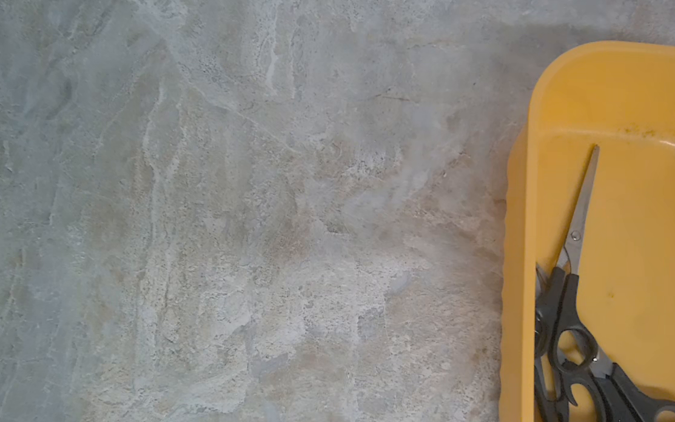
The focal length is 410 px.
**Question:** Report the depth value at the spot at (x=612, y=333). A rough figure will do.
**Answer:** Depth: 24 centimeters.

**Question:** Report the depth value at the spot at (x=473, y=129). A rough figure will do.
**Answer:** Depth: 29 centimeters.

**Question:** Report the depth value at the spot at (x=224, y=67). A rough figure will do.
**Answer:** Depth: 32 centimeters.

